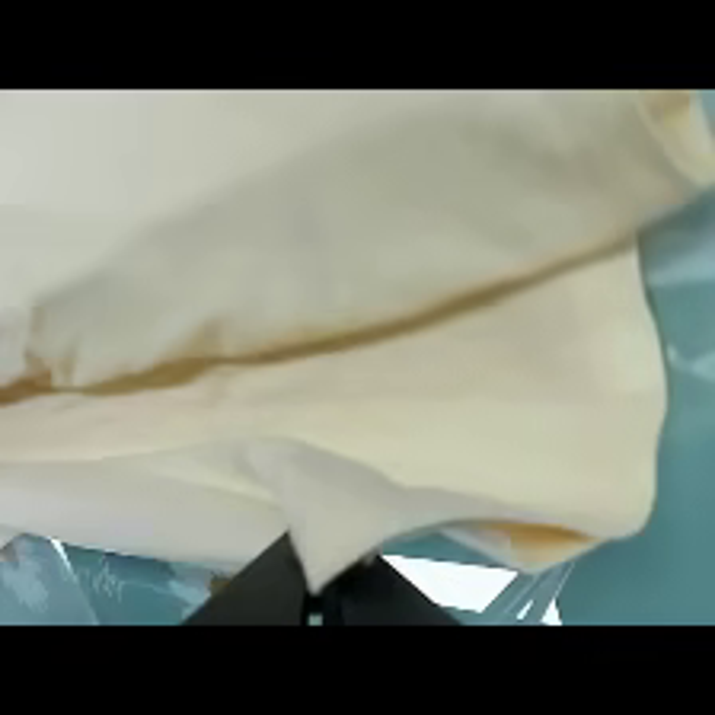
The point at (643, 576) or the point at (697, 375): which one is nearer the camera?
The point at (697, 375)
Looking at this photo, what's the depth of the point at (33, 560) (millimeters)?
589 mm
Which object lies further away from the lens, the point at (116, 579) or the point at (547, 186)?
The point at (116, 579)
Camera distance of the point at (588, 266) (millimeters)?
203 mm
